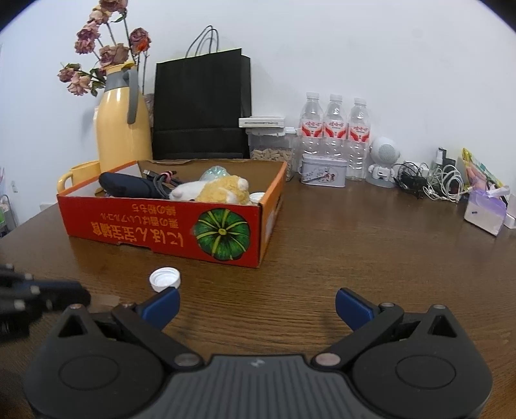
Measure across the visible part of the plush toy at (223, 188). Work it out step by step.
True size ≈ 5.9 cm
Opposite edges: (203, 187), (248, 190)
Size in the image = √((248 − 203)² + (190 − 187)²) = 45 px
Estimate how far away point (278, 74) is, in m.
0.55
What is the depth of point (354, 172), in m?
0.60
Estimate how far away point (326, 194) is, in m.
0.48
